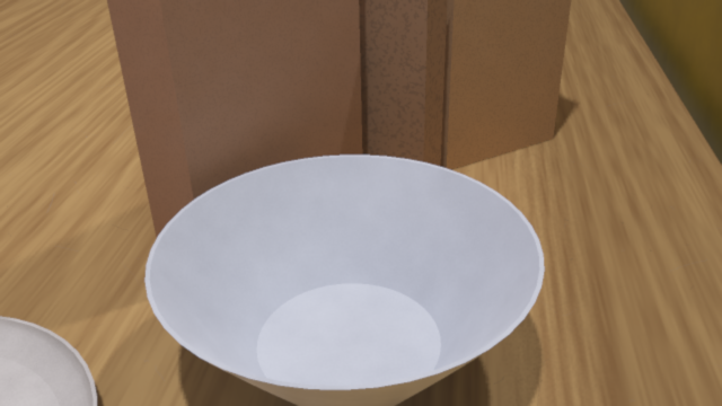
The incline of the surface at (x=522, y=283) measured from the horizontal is 56 deg.
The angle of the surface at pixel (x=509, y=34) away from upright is 0 deg.
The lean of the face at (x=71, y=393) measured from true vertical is 63 deg.
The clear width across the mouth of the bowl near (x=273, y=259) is 164 mm.
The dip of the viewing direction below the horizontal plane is 31 deg.
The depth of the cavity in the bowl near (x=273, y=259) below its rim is 54 mm.
